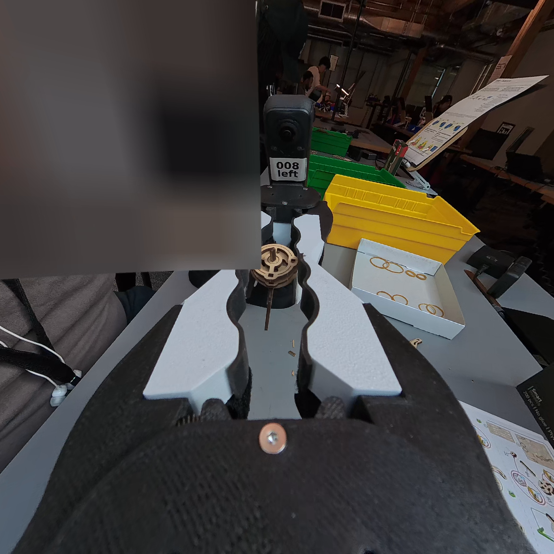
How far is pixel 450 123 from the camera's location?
3.219ft

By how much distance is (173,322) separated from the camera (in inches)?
3.38

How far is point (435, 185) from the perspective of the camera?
341.9 centimetres

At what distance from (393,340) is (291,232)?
155mm

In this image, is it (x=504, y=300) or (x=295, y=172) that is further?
(x=504, y=300)

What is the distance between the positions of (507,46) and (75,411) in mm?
7501

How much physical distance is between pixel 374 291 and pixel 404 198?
1.152ft

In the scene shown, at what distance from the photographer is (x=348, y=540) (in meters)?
0.038

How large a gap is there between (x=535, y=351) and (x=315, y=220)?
0.442 meters

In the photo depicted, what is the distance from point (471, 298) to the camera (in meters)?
0.454

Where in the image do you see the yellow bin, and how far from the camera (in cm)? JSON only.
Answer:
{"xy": [395, 222], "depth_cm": 46.9}

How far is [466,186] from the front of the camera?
2825 millimetres

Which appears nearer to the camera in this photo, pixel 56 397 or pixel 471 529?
pixel 471 529

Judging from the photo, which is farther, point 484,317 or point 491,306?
point 491,306

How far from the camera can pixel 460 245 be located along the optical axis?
18.75 inches

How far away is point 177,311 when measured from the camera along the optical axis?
9.2 cm

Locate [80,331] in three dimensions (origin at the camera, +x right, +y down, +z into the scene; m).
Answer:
(-0.240, 0.066, 0.284)

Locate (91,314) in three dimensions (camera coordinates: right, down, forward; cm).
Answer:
(-23.9, 4.8, 29.9)
